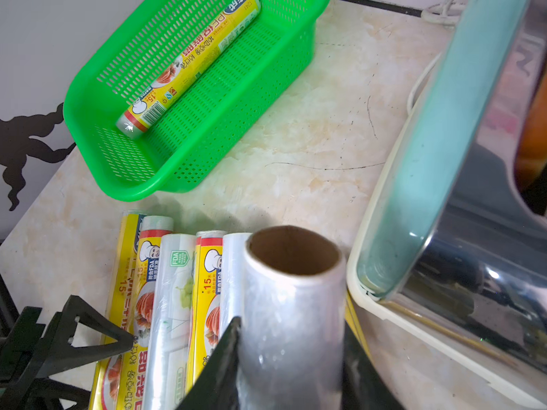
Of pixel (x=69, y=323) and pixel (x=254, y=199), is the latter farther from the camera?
Yes
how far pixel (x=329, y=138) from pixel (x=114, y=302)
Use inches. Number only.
13.1
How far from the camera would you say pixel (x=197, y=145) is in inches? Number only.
10.5
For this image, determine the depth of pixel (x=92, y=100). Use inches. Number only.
15.0
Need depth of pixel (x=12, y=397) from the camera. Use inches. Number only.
8.2
